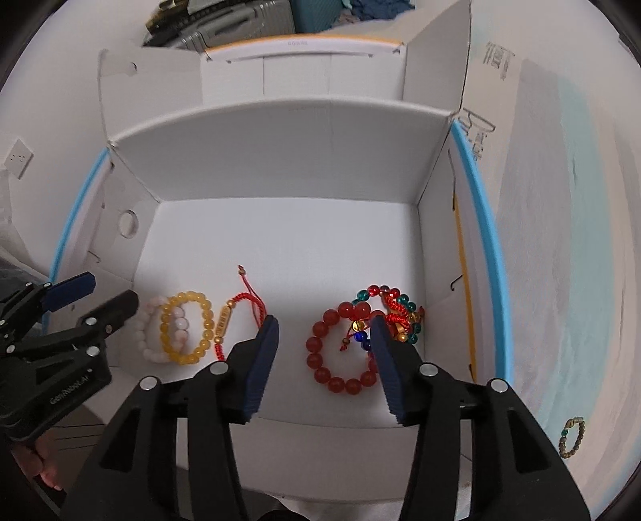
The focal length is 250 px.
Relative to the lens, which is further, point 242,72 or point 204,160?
point 242,72

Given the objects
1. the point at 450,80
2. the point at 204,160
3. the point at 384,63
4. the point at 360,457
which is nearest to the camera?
the point at 450,80

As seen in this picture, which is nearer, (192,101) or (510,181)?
(510,181)

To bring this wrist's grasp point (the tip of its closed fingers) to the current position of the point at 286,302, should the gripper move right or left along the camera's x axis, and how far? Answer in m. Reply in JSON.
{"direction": "left", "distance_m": 0.037}

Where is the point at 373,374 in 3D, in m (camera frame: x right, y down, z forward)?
(0.037, 0.091, 0.183)

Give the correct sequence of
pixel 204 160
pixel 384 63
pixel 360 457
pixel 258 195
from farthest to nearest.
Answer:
1. pixel 384 63
2. pixel 258 195
3. pixel 204 160
4. pixel 360 457

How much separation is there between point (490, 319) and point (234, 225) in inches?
9.53

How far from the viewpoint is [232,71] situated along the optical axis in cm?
29.6

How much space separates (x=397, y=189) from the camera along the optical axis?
231 millimetres

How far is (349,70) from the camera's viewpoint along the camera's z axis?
0.971 ft

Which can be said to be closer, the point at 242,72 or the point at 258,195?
the point at 258,195

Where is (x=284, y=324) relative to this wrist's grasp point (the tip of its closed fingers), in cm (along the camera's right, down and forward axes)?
(-3.9, 1.9, 7.9)

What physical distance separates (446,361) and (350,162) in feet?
0.586

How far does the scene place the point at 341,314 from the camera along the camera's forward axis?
19.7 cm

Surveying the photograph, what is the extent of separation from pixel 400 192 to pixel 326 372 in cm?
18.3

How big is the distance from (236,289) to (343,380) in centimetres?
12.6

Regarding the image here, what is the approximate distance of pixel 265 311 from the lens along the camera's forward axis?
21.2 centimetres

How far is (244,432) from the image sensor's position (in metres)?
0.177

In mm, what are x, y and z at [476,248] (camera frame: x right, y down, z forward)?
(84, -7, 121)

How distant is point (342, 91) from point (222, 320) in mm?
357

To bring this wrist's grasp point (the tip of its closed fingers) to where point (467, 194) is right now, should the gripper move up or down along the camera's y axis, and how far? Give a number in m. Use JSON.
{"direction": "up", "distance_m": 0.078}

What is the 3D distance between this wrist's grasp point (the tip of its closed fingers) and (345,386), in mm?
85

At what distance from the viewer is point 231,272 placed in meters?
0.228

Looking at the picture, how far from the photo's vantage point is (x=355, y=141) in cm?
18.3

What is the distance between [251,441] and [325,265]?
18.2cm

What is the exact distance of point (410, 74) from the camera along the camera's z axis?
0.854 feet

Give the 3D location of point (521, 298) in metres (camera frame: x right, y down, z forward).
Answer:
(0.211, 0.040, 0.205)
